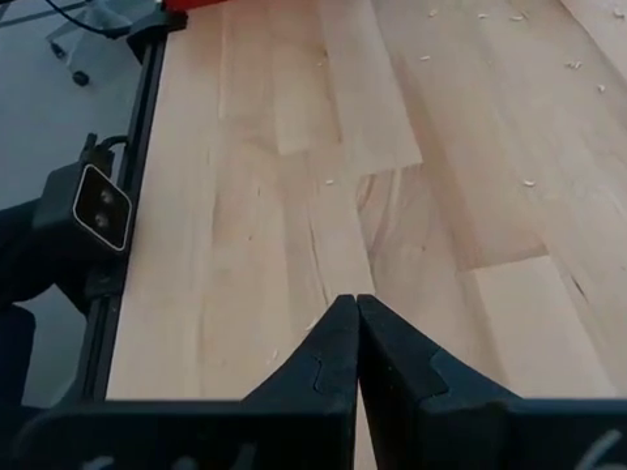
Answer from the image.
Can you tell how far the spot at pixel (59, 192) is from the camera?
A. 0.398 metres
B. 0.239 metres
B
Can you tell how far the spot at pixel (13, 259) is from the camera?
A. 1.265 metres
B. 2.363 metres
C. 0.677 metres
C
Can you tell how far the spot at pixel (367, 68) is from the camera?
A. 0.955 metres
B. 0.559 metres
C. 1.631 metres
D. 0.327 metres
D
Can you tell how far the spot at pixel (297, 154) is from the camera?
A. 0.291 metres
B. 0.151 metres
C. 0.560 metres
A
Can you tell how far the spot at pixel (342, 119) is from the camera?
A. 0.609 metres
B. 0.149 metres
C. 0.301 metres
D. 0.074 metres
C
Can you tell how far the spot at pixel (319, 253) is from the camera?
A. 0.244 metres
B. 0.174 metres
A
